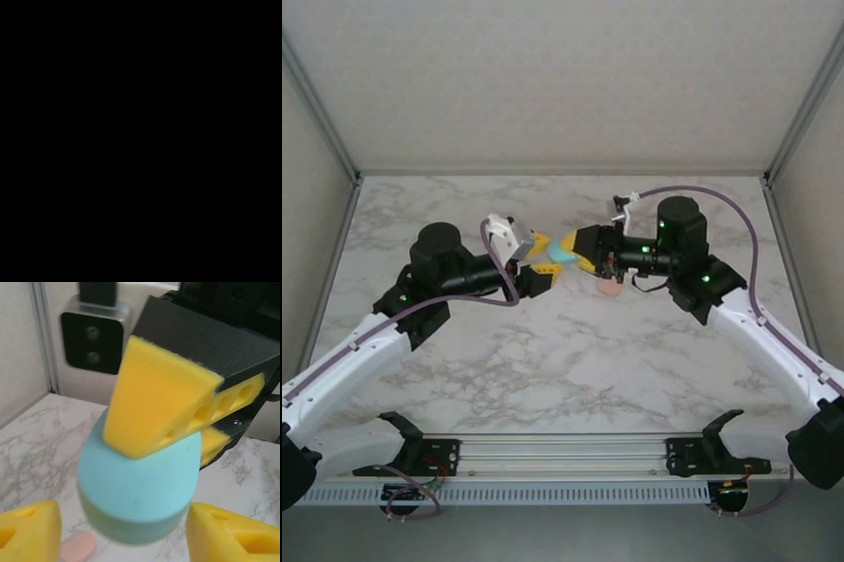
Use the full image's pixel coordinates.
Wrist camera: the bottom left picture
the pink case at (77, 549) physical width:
0.06 m.
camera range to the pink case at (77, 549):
0.40 m.
